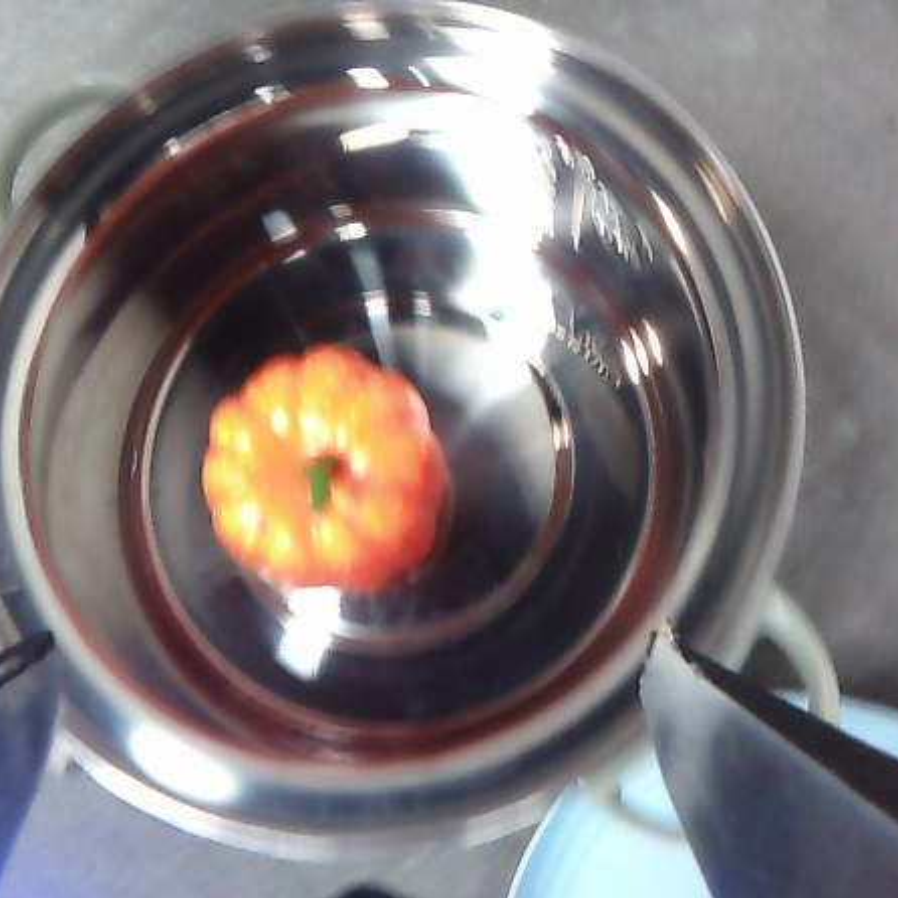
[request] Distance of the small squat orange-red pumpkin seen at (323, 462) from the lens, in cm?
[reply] 27 centimeters
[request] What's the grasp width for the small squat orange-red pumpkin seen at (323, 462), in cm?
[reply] 8 centimeters
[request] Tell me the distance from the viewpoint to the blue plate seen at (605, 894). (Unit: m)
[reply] 0.33 meters
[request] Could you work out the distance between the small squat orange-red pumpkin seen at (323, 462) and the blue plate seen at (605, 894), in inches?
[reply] 8 inches
